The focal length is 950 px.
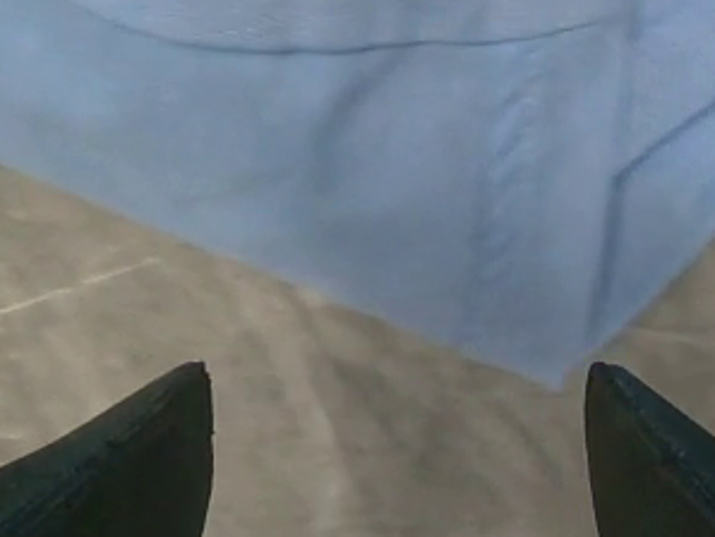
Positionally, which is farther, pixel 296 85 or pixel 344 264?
pixel 344 264

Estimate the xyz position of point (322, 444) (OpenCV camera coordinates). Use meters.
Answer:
(-0.007, 0.035, 0.191)

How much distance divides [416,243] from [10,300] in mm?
80

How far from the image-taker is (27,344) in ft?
0.618

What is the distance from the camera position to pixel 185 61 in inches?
5.35

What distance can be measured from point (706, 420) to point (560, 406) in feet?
0.093

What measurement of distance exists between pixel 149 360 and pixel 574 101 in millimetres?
97

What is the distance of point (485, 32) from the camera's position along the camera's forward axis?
13.3cm

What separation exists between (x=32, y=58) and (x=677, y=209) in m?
0.102

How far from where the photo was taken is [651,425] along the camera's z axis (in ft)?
0.359

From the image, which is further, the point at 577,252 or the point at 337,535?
the point at 337,535

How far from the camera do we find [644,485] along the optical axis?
0.102m

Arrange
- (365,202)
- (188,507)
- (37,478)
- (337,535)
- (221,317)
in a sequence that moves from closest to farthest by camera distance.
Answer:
(37,478), (188,507), (365,202), (221,317), (337,535)

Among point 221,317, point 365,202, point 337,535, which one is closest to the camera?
point 365,202

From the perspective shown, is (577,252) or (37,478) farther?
(577,252)

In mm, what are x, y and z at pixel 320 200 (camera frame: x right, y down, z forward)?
(-6, -11, 155)

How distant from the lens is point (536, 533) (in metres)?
0.195

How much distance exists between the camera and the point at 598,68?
136mm

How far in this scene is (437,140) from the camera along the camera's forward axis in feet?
0.478

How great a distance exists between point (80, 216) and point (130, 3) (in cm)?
5.5

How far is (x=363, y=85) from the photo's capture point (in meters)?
0.138

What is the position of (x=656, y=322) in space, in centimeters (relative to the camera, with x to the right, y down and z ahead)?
(5.5, 1.0, 17.0)
